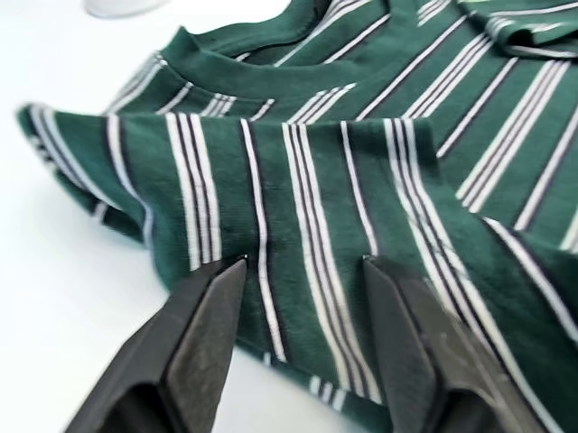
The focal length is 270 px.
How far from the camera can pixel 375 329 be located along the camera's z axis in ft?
0.270

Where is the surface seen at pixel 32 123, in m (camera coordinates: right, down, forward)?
(-0.088, -0.038, 0.090)

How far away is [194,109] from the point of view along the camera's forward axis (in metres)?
0.150

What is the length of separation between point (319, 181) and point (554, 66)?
0.502 ft

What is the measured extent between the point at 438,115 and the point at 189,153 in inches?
4.80

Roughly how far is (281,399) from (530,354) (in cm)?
7.9

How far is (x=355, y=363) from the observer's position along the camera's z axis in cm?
8.9

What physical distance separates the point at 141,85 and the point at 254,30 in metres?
0.077

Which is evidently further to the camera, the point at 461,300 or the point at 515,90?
the point at 515,90

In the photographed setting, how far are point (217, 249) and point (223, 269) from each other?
21mm

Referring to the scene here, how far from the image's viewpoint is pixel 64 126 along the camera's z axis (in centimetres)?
9.0

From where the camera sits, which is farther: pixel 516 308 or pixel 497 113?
pixel 497 113

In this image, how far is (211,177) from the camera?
0.109 m

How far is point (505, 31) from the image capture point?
6.09 inches

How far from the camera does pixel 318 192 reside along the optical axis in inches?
4.34

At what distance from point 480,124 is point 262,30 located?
13.8cm

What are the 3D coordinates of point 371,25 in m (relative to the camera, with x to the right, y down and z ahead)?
(0.047, -0.130, 0.169)

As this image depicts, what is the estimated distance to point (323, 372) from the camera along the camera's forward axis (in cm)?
8.9

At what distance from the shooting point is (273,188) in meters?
0.107

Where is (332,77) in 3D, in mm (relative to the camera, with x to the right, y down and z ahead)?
(21, -90, 156)

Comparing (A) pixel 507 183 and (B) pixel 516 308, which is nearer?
(B) pixel 516 308
